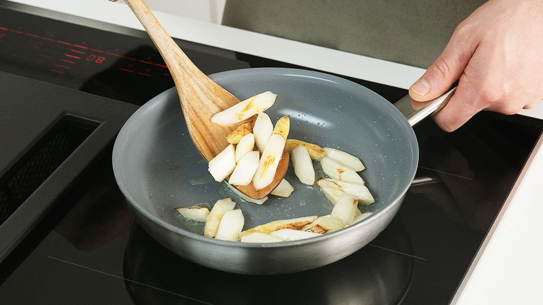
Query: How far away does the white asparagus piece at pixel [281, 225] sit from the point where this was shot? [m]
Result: 0.567 m.
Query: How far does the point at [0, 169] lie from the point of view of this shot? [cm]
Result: 62.1 cm.
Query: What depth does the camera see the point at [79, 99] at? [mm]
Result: 689 mm.
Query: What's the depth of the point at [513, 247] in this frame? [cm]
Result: 56.9 cm.
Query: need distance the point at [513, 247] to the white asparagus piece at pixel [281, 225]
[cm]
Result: 16.8 cm.
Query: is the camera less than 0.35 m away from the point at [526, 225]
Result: Nope.
